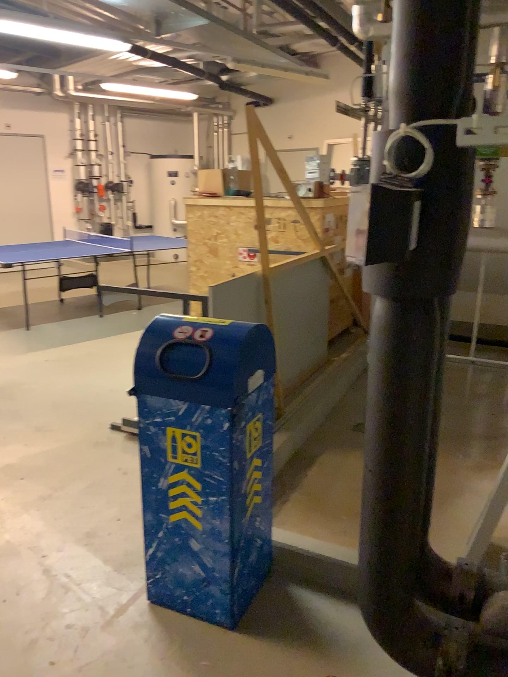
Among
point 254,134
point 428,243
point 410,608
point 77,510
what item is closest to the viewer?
point 428,243

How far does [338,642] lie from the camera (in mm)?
1919

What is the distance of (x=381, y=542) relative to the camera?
141 centimetres

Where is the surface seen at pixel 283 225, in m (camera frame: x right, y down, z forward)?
(0.24, -0.84, 4.45)

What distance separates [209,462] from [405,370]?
2.66 feet

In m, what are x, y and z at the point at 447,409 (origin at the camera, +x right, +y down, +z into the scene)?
(1.33, 0.54, 3.83)

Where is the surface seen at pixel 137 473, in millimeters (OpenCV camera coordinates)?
(-598, 739, 2912)

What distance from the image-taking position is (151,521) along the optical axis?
6.64 ft

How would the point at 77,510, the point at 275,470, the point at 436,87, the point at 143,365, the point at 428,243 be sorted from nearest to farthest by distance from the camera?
the point at 436,87, the point at 428,243, the point at 143,365, the point at 77,510, the point at 275,470

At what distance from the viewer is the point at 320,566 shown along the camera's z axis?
2213 millimetres

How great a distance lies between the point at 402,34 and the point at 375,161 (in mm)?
244

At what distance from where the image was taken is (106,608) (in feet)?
6.80

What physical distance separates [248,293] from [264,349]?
1.59m

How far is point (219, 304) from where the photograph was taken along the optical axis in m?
3.37

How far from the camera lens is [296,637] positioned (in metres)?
1.95

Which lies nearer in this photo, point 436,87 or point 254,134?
point 436,87

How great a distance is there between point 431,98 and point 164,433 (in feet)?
4.25

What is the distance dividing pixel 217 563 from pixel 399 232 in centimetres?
138

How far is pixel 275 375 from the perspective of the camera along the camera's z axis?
13.8ft

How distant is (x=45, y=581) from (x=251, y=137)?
2.55 meters

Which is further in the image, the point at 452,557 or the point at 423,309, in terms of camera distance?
the point at 452,557

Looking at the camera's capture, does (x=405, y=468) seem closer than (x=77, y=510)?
Yes

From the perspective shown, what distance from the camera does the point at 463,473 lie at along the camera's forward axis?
118 inches
